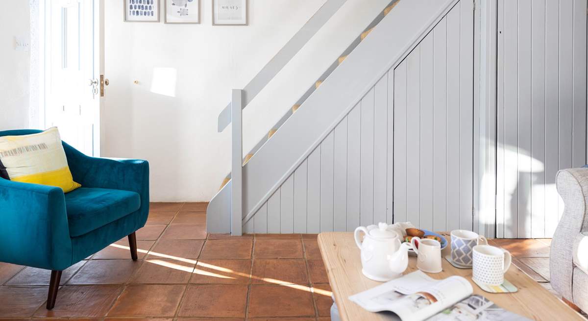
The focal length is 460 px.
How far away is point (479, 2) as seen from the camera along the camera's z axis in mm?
3012

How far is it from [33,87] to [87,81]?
0.51 meters

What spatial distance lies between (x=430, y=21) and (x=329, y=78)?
0.77m

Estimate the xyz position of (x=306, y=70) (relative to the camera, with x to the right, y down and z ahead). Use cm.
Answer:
(11, -80, 404)

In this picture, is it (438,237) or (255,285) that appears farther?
(255,285)

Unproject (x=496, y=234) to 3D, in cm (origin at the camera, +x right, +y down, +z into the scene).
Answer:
(136, 50, 306)

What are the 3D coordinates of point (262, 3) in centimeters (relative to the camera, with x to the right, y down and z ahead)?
(-27, -138, 402)

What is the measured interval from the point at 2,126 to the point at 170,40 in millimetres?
1783

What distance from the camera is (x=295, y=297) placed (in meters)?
2.13

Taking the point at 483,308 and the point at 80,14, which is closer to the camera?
the point at 483,308

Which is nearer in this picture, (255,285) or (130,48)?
(255,285)

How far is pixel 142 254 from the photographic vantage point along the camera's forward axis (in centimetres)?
273

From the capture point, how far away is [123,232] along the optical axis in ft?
7.91

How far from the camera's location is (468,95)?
306 centimetres

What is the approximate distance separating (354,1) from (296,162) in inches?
69.3

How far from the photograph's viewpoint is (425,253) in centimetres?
138

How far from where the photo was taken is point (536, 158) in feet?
9.91

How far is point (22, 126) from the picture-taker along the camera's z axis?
108 inches

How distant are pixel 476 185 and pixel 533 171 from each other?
0.38 m

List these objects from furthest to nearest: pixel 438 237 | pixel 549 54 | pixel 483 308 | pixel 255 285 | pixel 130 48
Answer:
pixel 130 48 → pixel 549 54 → pixel 255 285 → pixel 438 237 → pixel 483 308

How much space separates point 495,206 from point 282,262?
1.51 m

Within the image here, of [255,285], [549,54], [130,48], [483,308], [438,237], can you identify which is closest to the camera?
[483,308]

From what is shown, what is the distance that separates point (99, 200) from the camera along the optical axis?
225 centimetres
